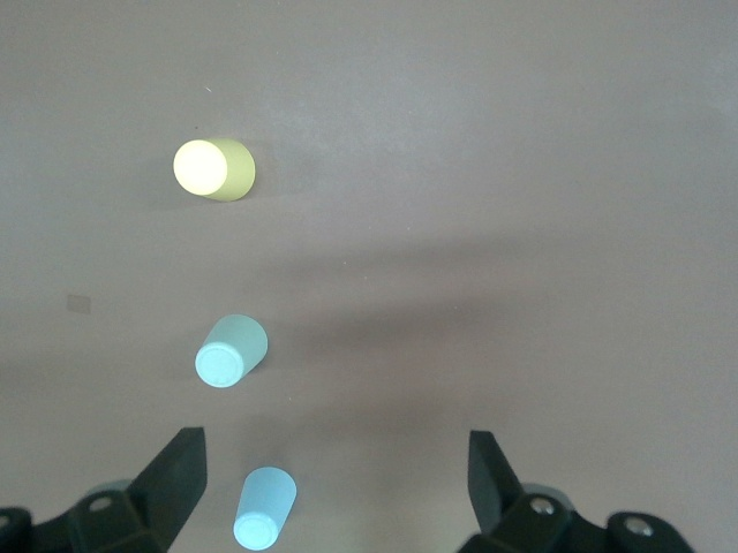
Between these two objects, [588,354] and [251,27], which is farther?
[588,354]

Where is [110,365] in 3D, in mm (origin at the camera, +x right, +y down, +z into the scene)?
(-353, 118, 597)

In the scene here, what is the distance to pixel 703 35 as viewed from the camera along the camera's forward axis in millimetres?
512

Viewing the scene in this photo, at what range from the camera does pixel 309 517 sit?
644 mm

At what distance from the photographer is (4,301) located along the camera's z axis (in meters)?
0.578

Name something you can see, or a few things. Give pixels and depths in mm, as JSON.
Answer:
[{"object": "mint cup", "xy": [231, 351], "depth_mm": 497}, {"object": "blue cup", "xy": [266, 507], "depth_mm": 563}, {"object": "yellow cup", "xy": [213, 169], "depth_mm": 465}]

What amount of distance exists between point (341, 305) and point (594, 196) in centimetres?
34.4

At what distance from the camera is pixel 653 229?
558mm

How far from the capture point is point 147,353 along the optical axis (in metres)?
0.594

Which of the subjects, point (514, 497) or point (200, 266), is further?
point (200, 266)

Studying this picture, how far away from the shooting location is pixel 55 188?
54.9cm

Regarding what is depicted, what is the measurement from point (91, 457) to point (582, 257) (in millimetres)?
724

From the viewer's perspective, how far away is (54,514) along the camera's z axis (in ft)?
2.110

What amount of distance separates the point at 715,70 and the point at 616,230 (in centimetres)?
21.1

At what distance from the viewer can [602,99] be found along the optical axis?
527 mm

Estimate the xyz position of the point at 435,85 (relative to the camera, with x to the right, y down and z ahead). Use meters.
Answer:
(0.075, -0.227, 0.524)

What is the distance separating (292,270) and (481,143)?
28.1 centimetres

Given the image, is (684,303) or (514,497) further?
(684,303)
